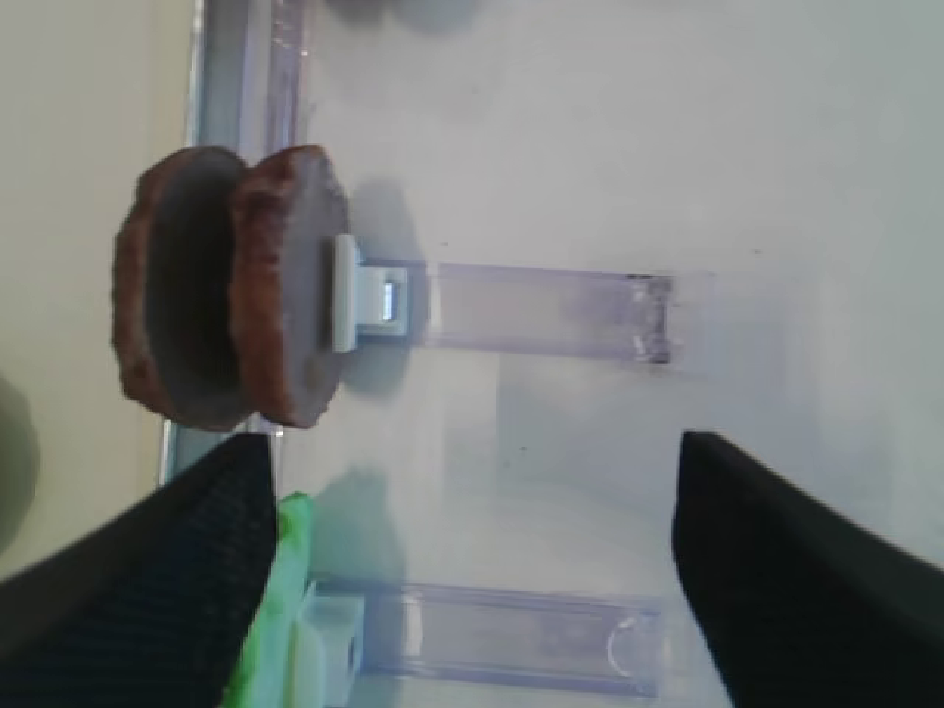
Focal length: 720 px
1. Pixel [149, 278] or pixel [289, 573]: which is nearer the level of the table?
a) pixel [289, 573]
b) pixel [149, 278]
a
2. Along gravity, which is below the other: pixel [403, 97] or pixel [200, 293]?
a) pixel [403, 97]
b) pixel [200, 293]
a
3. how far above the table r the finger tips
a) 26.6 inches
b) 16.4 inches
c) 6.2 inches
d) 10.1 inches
c
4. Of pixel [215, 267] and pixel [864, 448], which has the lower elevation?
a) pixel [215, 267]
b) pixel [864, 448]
b
